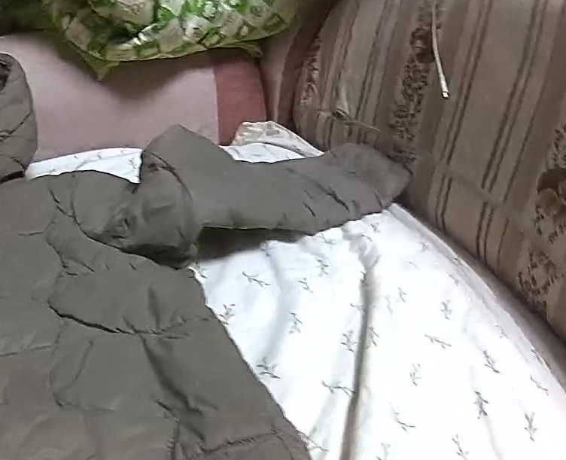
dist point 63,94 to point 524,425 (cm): 69.6
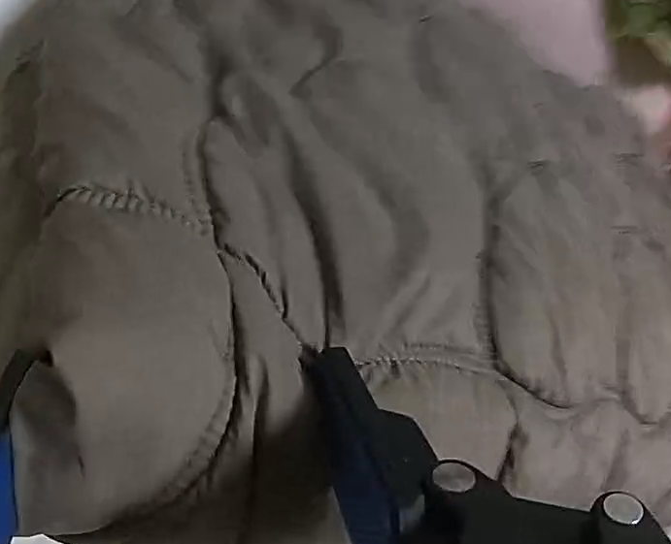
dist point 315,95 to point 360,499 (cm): 12.8
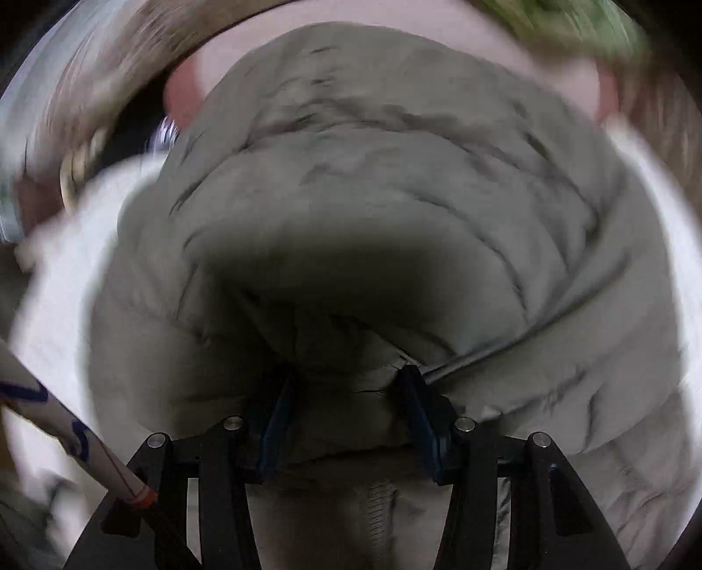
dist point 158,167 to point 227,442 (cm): 46.2
